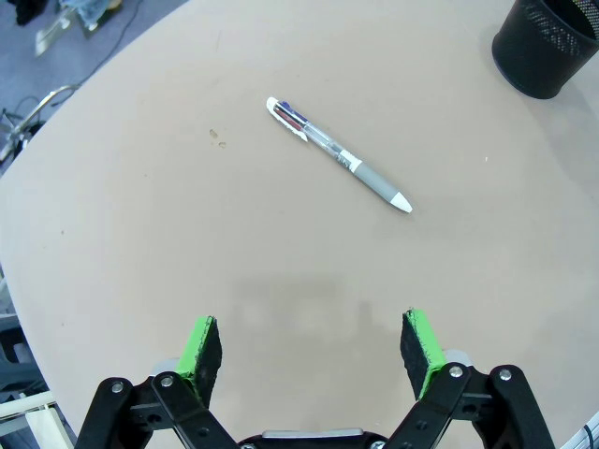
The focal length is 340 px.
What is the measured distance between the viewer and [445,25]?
0.827 feet

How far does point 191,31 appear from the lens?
0.29 meters

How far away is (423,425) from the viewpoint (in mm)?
74

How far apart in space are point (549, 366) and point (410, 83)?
0.864 feet

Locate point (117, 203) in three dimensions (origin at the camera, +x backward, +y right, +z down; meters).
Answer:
(-0.276, -0.164, -0.023)

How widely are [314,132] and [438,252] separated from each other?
129 millimetres

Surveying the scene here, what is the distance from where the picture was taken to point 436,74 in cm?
24.8

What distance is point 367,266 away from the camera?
24.1 cm

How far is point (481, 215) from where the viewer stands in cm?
23.2

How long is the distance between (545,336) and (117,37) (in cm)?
226.9

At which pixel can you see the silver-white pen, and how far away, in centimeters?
[339,156], 24.5 centimeters

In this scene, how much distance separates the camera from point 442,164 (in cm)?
24.0

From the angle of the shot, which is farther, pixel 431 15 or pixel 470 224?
pixel 431 15

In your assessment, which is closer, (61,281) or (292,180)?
(292,180)

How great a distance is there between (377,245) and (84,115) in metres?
0.32

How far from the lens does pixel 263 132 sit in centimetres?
26.3

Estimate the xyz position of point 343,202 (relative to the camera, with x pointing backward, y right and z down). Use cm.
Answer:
(-24.8, 3.2, -2.0)

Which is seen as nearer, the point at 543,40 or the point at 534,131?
the point at 543,40
